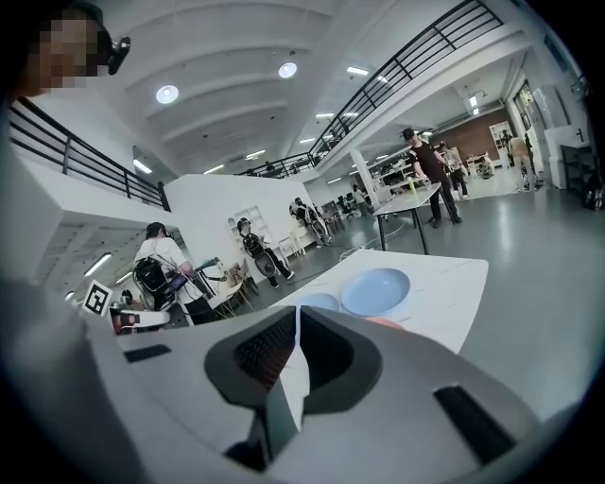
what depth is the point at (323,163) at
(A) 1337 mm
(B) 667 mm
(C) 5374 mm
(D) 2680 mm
(C)
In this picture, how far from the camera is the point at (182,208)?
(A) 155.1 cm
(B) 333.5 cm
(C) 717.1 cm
(B)
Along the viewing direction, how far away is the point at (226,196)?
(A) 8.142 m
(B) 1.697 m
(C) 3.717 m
(C)
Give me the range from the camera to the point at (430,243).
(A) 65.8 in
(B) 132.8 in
(A)
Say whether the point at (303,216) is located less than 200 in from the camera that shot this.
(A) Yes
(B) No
(A)
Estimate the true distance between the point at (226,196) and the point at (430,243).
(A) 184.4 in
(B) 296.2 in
(A)
